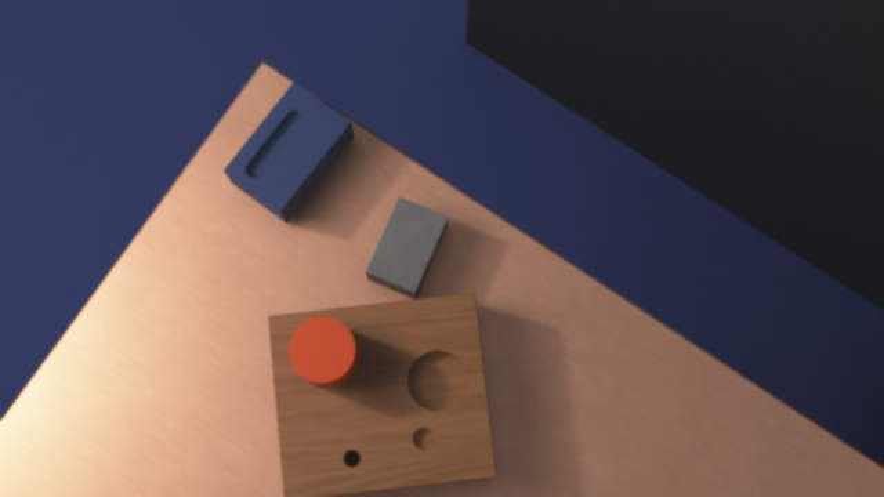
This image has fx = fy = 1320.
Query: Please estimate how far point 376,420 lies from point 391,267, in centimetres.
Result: Approximately 12cm.
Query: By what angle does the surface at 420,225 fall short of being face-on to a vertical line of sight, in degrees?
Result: Approximately 0 deg.
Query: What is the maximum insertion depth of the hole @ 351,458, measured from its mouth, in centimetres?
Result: Approximately 2cm.
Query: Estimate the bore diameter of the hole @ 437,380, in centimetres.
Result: Approximately 5cm.
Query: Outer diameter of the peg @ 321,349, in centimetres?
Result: Approximately 5cm.
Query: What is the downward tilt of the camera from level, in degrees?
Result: Approximately 79 deg.
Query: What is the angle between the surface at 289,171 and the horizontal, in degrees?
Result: Approximately 0 deg.
